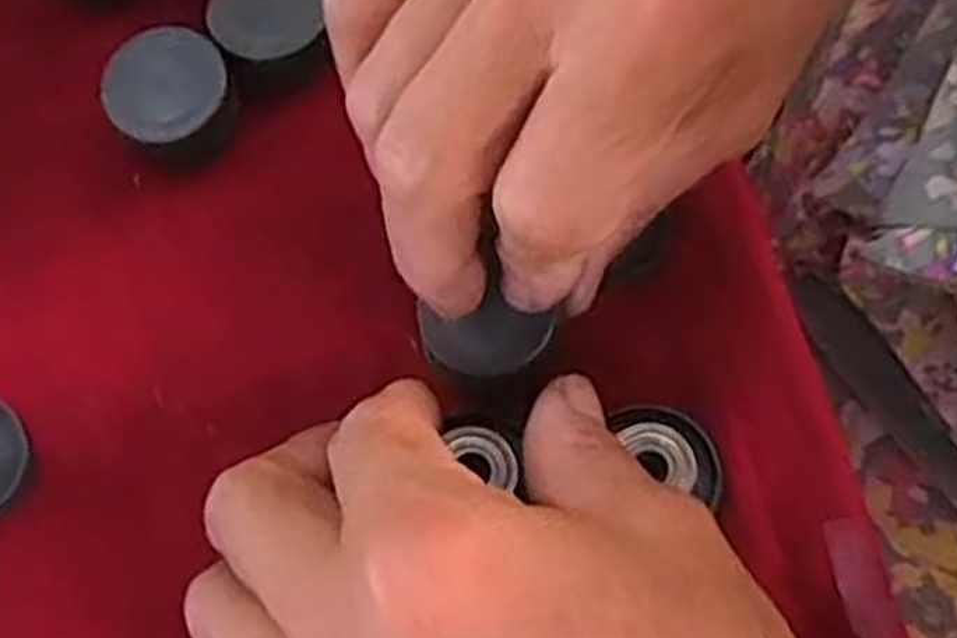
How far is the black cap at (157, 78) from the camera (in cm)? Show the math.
Edges: (99, 85), (228, 85)
Physical span ≈ 3.4 cm
Apparent span = 228 − 99 = 129 px
Focal length ≈ 1000 px
Depth = focal length × physical span / apparent span = 1000 × 3.4 / 129 = 26.4 cm
